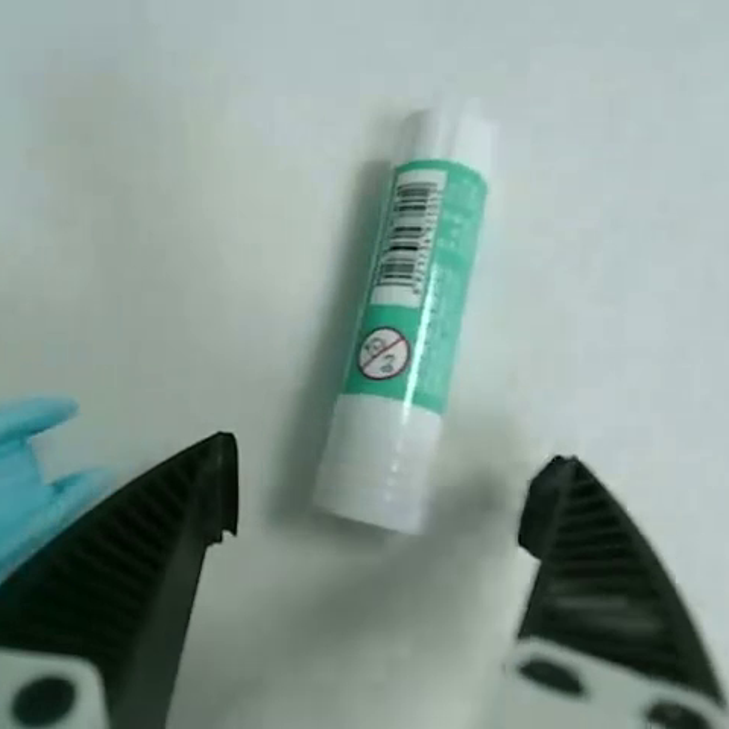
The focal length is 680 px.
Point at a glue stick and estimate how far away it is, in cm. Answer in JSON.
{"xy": [386, 426], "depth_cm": 14.5}
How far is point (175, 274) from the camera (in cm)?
17.1
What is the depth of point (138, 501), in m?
0.11
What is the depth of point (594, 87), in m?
0.17
